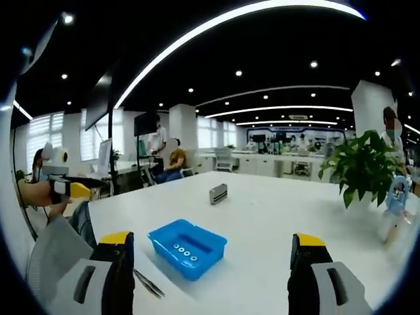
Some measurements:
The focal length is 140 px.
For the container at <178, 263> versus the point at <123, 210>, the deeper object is the point at <123, 210>.
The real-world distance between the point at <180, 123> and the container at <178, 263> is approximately 411.2 centimeters.
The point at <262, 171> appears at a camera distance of 261.8 centimeters.
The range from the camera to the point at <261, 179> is 102.0 centimeters.
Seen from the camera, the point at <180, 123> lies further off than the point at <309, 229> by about 359.9 centimeters.
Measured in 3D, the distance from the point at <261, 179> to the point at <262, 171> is 171.2 centimeters.
